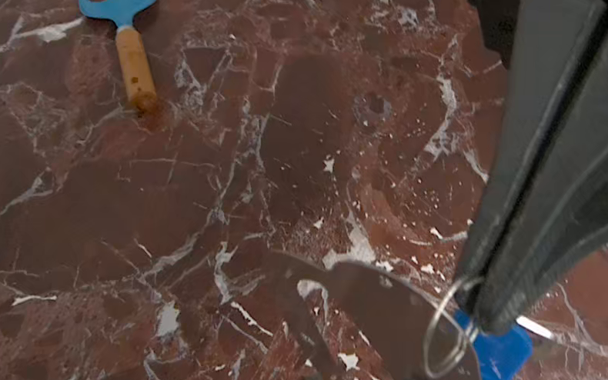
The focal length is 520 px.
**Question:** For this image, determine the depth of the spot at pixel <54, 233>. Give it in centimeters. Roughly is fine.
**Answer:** About 41 cm.

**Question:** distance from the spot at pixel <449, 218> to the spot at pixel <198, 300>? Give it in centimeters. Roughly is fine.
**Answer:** The distance is about 19 cm.

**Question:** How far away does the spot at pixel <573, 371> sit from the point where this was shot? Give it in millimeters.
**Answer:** Roughly 348 mm.

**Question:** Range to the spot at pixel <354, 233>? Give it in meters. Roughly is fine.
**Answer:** I'd say 0.40 m.

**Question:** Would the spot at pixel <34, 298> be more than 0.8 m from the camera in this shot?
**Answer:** no

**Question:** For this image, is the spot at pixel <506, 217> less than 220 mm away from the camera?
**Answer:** yes

